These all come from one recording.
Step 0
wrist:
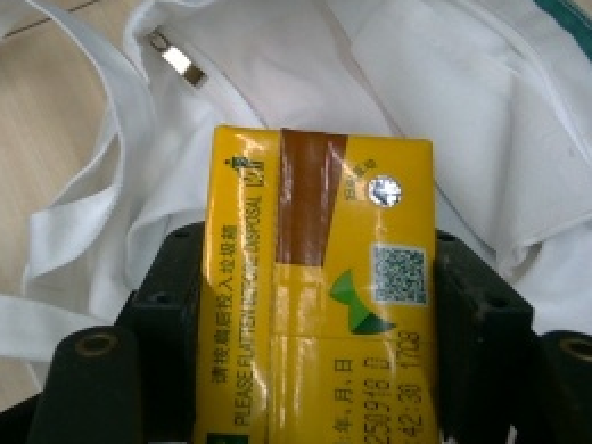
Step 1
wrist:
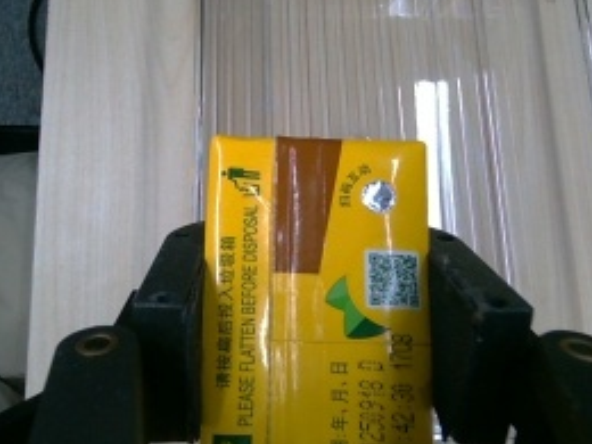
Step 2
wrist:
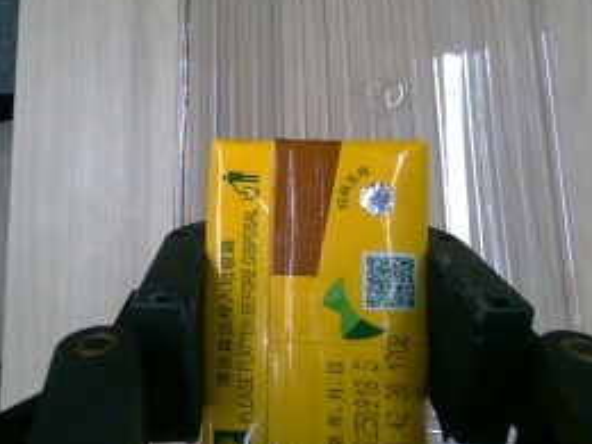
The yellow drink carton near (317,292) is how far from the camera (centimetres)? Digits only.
8.2
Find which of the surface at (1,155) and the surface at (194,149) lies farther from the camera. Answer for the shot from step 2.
surface at (1,155)
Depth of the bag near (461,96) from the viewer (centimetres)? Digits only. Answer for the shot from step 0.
23.9
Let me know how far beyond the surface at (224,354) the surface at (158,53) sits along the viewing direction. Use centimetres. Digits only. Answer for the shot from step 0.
14.6
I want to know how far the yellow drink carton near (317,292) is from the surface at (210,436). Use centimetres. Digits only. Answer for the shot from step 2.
2.9
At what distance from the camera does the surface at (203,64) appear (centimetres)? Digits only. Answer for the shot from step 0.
23.7
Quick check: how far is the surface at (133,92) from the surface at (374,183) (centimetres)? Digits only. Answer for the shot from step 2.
16.6
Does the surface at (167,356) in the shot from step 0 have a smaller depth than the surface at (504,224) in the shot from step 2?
yes
